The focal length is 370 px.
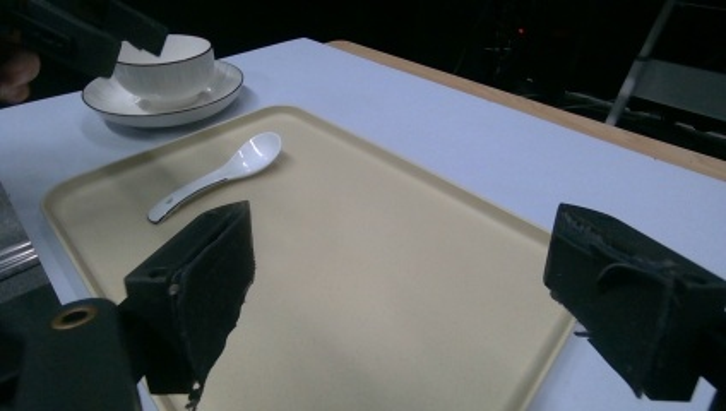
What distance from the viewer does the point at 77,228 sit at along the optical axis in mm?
292

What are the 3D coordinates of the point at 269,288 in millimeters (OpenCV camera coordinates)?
(-63, 57, 253)

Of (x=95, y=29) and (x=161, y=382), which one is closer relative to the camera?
(x=161, y=382)

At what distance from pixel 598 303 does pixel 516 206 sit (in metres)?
0.270

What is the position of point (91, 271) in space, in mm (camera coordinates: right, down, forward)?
(-190, 47, 260)

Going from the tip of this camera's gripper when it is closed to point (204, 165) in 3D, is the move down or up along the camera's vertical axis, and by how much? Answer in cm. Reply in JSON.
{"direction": "up", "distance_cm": 4.6}

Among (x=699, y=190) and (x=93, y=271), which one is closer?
(x=93, y=271)

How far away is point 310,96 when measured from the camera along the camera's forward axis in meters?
0.500

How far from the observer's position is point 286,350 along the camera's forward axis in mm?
219

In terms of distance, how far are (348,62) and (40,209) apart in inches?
17.98

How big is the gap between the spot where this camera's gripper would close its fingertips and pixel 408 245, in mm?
178

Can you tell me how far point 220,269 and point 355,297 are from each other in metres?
0.179

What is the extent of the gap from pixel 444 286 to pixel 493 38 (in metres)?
1.861

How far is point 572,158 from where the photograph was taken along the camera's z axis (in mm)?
396

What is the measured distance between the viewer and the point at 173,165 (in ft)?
1.191

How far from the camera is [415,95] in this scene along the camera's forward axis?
51.3 centimetres

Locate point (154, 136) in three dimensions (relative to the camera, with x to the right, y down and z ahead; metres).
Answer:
(-0.230, -0.076, 0.410)

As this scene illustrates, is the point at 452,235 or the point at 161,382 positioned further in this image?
the point at 452,235

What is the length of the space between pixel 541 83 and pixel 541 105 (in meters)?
1.595

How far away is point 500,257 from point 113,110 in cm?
44.5

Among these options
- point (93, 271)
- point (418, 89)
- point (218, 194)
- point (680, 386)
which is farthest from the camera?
point (418, 89)

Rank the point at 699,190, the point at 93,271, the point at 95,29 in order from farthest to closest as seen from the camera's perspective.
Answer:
the point at 699,190 > the point at 93,271 > the point at 95,29

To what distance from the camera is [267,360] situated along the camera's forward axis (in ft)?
0.703

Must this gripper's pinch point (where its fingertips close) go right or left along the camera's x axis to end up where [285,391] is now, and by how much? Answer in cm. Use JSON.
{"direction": "left", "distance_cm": 5.1}

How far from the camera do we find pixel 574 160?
15.44 inches

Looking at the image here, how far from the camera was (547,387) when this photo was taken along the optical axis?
207 mm

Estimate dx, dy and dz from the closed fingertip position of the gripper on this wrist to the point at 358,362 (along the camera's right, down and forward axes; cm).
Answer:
(-1.1, 8.4, 10.2)
